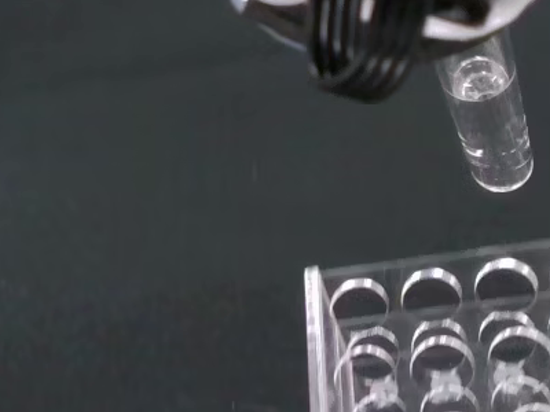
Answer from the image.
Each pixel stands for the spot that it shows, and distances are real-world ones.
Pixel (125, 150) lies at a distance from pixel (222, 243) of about 87 mm.
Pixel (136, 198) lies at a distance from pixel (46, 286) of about 60 mm.
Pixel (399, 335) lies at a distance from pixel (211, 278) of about 91 mm.
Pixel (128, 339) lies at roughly 374 mm from the camera.
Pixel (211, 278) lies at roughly 383 mm from the camera.
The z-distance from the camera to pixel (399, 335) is 343 mm.
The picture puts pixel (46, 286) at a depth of 401 mm.
